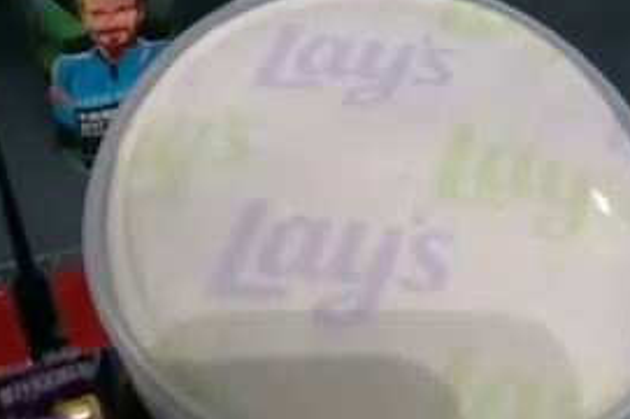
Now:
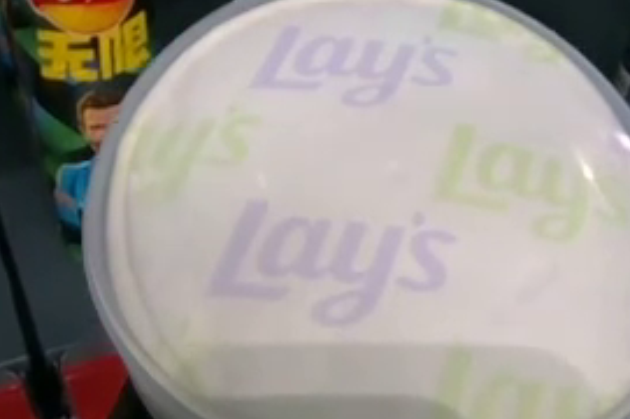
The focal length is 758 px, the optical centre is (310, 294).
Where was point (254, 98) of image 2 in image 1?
moved
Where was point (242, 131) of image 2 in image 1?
moved
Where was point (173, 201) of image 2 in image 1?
moved
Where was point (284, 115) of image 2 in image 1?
moved
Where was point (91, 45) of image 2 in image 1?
out of view
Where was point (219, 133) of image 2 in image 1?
moved
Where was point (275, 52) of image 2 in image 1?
moved
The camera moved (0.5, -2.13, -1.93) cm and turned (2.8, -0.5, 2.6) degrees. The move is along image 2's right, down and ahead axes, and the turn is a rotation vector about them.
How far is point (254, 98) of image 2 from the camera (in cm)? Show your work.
In image 1: it moved, so can't triangulate
Depth by eye ≈ 7.9 cm
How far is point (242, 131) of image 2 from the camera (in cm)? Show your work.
In image 1: it moved, so can't triangulate
Depth by eye ≈ 7.6 cm
